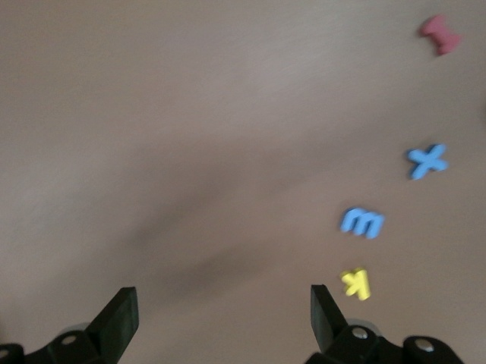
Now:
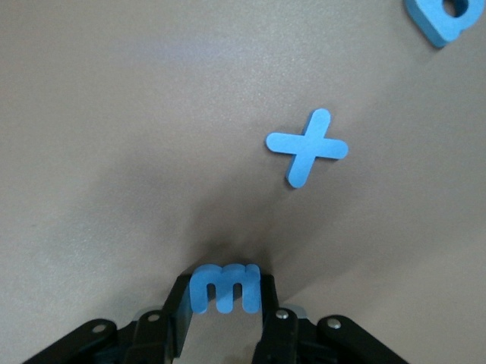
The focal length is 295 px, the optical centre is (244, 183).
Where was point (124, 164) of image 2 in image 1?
[346, 139]
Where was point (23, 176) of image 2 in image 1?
[293, 130]
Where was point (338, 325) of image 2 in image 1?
on the gripper
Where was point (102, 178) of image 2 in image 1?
[332, 143]
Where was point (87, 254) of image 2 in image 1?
[308, 180]
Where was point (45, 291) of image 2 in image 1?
[276, 194]
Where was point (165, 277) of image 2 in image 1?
[342, 203]
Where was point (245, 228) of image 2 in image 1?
[390, 189]
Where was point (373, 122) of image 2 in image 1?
[467, 154]
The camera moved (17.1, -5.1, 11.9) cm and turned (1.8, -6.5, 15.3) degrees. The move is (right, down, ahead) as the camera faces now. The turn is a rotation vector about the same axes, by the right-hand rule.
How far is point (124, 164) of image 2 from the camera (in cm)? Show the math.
Same point in image 1: (346, 139)
Lens distortion: small
Corrected for the turn = (346, 139) rotated by (-1.8, 6.5, -15.3) degrees = (369, 116)
Disparity in x = 369 − 124 = 245 px
Pixels from centre = 369 − 244 = 125 px
Depth = (focal length × move right − pixels from centre × move ahead) / disparity = (295 × 17.1 − 125 × 11.9) / 245 = (5044.5 − 1487.5) / 245 = 3557 / 245 = 14.5 cm
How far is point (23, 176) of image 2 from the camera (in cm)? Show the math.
Same point in image 1: (293, 130)
Lens distortion: small
Corrected for the turn = (293, 130) rotated by (-1.8, 6.5, -15.3) degrees = (312, 123)
Disparity in x = 312 − 23 = 289 px
Pixels from centre = 312 − 244 = 68 px
Depth = (focal length × move right − pixels from centre × move ahead) / disparity = (295 × 17.1 − 68 × 11.9) / 289 = (5044.5 − 809.2) / 289 = 4235.3 / 289 = 14.7 cm
